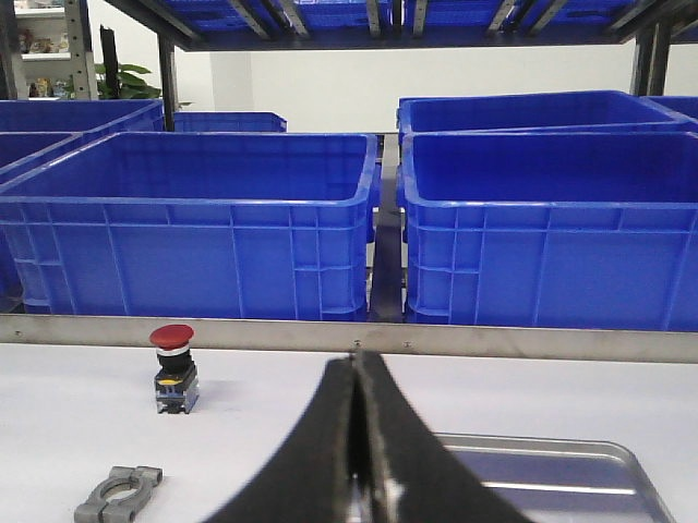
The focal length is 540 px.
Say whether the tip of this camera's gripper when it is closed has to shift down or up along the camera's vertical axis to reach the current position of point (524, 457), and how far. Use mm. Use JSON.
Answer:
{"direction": "down", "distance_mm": 134}

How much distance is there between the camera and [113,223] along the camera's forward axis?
587mm

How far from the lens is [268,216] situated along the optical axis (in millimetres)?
566

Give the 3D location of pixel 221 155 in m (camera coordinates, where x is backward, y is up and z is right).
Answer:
(-0.855, 0.149, -0.196)

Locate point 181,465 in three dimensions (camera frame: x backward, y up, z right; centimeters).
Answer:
(-43.2, -17.3, -13.1)

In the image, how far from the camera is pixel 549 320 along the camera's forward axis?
588mm

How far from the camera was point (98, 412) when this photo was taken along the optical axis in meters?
0.51

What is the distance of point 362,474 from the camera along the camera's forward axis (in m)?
0.10

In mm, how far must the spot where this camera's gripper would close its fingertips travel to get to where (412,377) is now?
456

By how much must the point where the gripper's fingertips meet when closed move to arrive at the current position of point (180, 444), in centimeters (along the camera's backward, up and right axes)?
(-34.2, -13.3, -14.3)

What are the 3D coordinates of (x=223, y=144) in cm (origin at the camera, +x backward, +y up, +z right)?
(-84.9, 16.5, -19.3)

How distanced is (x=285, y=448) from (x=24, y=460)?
0.47m

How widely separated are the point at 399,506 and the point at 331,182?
2.639 feet

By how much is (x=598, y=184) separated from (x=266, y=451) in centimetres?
63.4

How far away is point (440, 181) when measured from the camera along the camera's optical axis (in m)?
0.84

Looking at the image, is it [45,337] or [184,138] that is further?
[184,138]

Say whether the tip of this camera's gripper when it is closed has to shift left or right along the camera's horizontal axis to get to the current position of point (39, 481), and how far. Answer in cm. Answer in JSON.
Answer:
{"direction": "left", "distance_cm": 23.9}

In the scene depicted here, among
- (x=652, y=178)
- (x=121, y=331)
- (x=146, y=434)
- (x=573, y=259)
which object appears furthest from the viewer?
(x=652, y=178)

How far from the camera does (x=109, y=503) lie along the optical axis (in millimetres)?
377

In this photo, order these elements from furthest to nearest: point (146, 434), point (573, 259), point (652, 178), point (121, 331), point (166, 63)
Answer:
point (166, 63) → point (652, 178) → point (121, 331) → point (573, 259) → point (146, 434)

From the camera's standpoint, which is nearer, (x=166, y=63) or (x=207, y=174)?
(x=207, y=174)

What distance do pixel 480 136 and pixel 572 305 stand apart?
32.3 cm

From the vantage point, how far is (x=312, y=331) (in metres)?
0.61

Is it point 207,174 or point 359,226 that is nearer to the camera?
point 359,226

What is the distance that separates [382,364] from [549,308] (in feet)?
1.71

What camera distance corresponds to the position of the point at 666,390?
52.6 centimetres

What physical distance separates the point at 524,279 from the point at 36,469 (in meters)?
0.48
